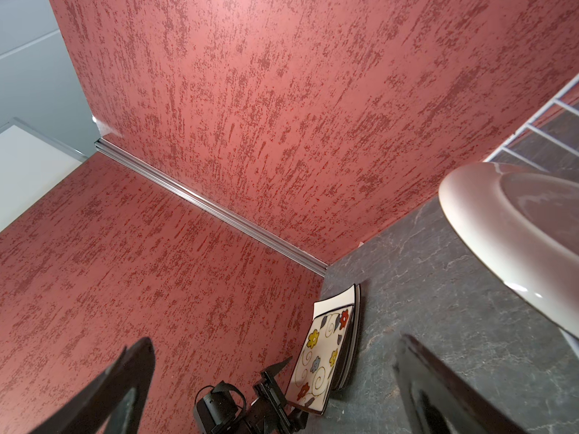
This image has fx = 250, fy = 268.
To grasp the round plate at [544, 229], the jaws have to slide right.
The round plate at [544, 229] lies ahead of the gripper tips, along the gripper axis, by 7.3 cm.
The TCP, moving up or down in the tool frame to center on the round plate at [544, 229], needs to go 0.6 cm up.
